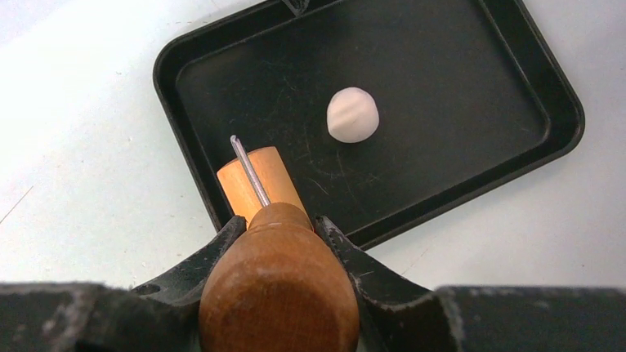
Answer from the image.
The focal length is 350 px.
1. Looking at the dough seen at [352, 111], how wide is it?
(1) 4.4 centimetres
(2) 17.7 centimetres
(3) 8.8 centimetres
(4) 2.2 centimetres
(1) 4.4 centimetres
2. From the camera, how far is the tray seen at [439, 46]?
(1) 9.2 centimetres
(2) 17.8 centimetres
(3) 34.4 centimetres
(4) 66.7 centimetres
(3) 34.4 centimetres
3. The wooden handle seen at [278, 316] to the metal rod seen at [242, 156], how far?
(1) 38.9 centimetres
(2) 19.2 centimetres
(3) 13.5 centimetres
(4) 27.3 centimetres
(3) 13.5 centimetres
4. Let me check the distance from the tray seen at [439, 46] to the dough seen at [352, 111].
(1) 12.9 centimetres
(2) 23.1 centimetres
(1) 12.9 centimetres
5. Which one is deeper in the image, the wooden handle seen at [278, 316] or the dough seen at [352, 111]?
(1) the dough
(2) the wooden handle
(1) the dough
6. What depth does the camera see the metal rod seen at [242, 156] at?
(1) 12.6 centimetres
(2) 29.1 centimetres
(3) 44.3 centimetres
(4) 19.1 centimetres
(4) 19.1 centimetres
